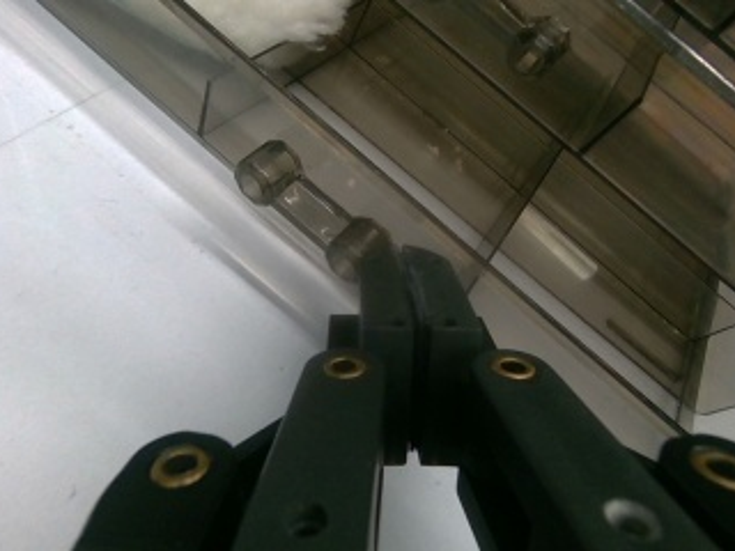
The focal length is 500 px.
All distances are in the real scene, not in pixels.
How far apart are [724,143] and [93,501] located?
136 millimetres

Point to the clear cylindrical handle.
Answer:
(313, 207)

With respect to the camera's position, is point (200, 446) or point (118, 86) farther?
point (118, 86)

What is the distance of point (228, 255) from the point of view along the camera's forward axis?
112 mm

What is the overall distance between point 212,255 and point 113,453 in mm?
45

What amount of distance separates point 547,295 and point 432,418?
0.259ft

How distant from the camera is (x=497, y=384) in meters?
0.07

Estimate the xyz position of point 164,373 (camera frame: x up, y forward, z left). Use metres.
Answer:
(-0.019, 0.095, 0.039)

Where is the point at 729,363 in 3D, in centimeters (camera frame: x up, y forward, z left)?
(-2.4, 13.9, -10.0)

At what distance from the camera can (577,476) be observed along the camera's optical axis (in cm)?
5.2

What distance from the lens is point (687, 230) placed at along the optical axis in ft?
0.38

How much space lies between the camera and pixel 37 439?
82 millimetres

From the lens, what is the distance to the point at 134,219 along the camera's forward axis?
10.8 centimetres

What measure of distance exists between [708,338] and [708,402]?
0.77 inches

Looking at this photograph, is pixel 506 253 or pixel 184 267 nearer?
pixel 184 267

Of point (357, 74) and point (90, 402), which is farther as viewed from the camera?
point (357, 74)

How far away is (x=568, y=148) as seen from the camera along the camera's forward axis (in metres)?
0.12

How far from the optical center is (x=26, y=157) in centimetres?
10.4
